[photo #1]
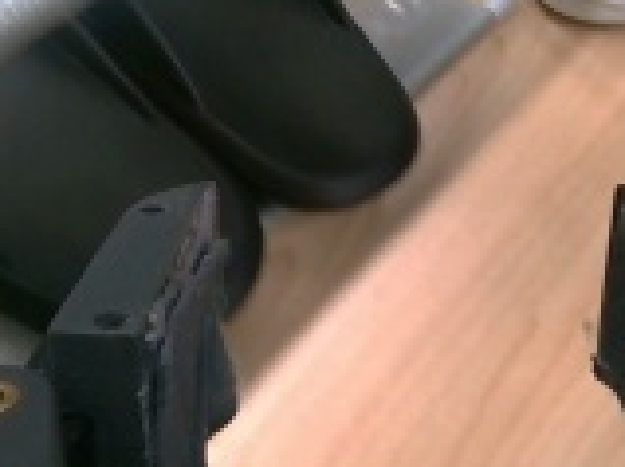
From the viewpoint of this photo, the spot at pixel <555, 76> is forty-two centimetres away.
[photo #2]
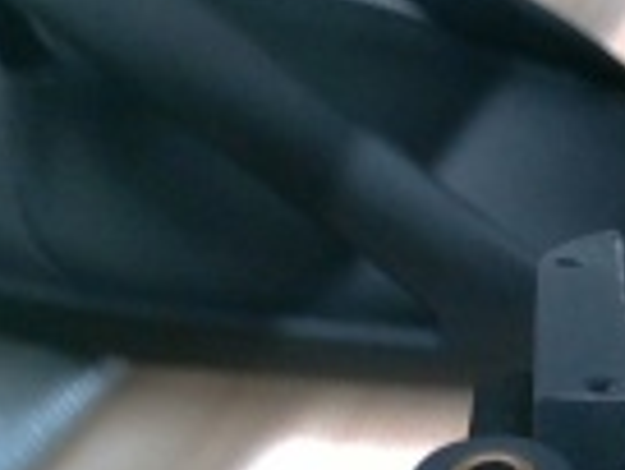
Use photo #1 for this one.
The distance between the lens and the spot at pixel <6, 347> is thirty centimetres.
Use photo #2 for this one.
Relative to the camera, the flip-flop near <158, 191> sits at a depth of twenty-five centimetres.
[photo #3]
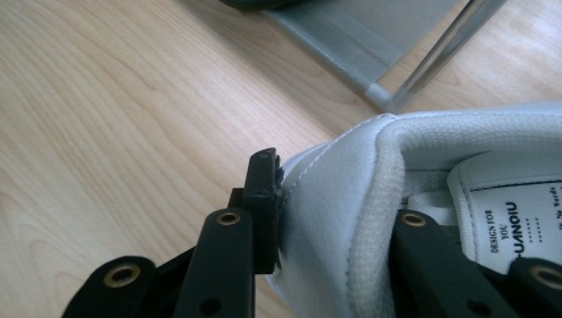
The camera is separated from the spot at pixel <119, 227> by nineteen centimetres.
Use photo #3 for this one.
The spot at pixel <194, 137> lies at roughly twenty-one centimetres from the camera.
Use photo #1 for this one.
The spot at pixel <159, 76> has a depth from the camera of thirty-three centimetres.
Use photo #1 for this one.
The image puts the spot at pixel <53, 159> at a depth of thirty-one centimetres.
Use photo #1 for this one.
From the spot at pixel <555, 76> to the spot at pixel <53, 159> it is twenty-five centimetres.
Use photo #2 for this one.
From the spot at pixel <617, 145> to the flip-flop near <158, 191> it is twelve centimetres.
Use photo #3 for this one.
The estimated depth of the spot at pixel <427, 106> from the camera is twenty-one centimetres.
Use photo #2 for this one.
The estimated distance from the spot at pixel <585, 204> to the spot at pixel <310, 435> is ten centimetres.
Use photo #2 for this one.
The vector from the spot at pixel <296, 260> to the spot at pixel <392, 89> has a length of six centimetres.
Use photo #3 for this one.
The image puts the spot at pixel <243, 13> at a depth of twenty-four centimetres.
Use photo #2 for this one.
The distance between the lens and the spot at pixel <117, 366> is twenty-six centimetres.
